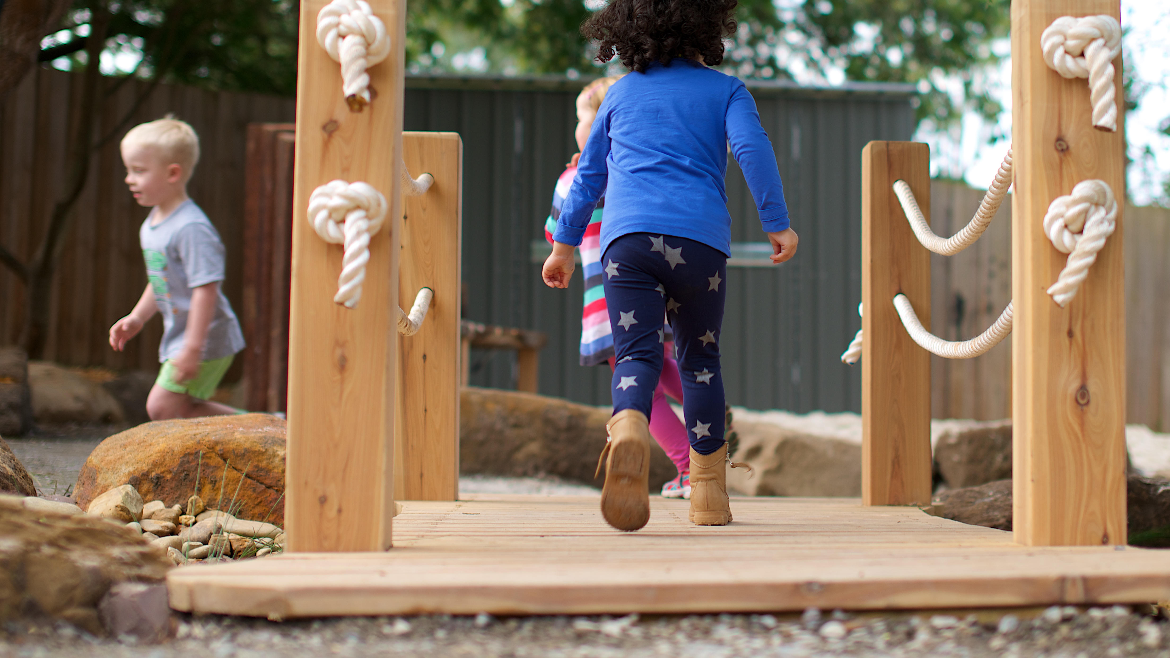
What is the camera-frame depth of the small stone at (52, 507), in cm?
205.3
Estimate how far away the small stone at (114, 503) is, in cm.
291.6
